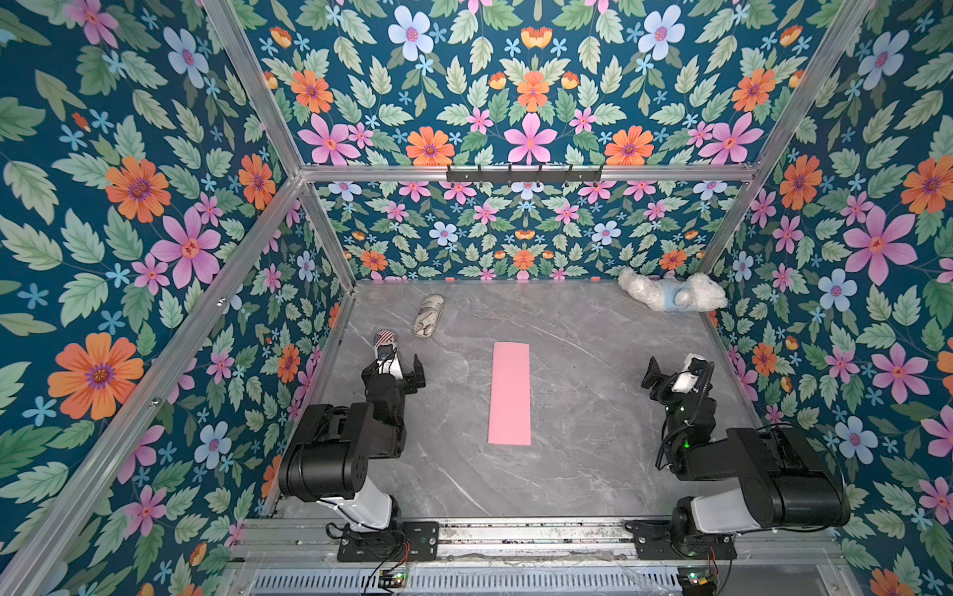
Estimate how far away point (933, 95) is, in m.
0.58
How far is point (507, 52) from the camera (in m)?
0.75
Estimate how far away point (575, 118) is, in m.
0.86
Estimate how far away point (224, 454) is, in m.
0.74
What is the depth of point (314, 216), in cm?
103.5
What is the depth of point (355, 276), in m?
1.25
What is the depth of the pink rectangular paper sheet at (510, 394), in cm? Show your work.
Physical size ≈ 10.8 cm
Edges: (490, 394), (530, 394)
Apparent size = 530 − 490 = 40 px
Focal length ≈ 360 px
Depth = focal length × physical size ÷ apparent size = 360 × 10.8 ÷ 40 = 97.2 cm
